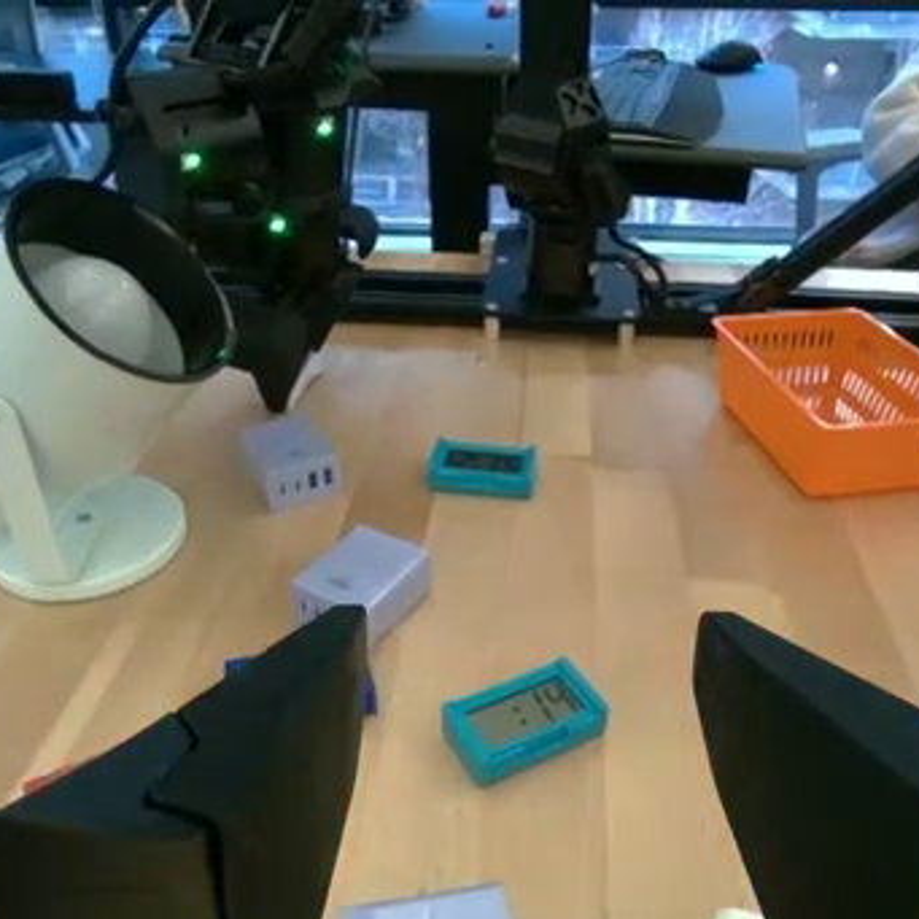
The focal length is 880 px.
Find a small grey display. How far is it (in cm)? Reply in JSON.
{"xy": [537, 704], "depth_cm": 36.9}
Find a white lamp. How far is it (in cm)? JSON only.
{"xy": [90, 332], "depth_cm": 38.5}
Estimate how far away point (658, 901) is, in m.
0.308
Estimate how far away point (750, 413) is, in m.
0.568
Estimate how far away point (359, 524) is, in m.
0.495
